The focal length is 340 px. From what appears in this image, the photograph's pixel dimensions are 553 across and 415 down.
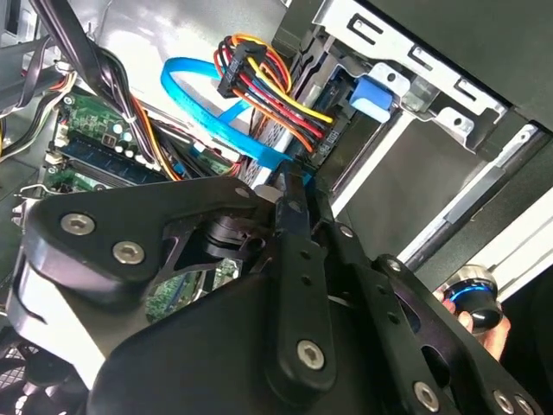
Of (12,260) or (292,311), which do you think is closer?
(292,311)

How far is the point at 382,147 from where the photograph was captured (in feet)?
0.505

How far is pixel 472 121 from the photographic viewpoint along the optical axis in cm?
14.2

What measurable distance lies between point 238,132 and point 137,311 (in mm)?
104

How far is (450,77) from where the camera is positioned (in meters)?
0.123

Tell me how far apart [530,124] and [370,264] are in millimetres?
87

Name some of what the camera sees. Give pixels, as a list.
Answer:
- flat blue data cable (200, 117)

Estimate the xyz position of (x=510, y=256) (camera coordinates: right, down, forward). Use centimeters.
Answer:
(27.6, 5.9, 39.7)

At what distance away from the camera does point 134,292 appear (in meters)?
0.066

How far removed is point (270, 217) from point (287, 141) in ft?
0.186

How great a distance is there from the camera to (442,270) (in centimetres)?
16.8

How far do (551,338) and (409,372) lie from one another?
58.7 cm

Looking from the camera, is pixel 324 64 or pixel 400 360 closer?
pixel 400 360

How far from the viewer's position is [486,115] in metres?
0.136

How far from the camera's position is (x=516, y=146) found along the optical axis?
0.139 metres

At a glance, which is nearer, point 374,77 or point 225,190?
point 225,190

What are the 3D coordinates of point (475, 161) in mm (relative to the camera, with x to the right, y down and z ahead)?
(94, -21, 159)

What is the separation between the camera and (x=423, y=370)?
72 millimetres
